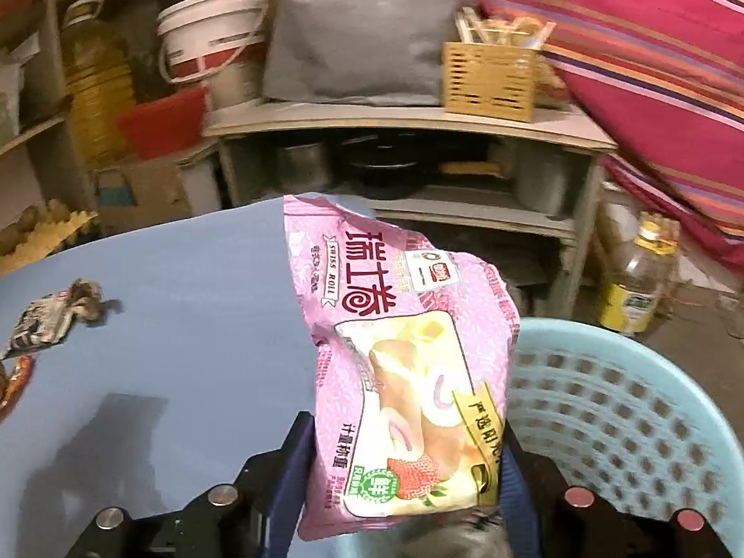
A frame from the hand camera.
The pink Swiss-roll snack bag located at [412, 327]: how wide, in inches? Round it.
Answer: 2
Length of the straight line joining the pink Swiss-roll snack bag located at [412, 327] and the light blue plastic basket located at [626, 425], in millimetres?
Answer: 254
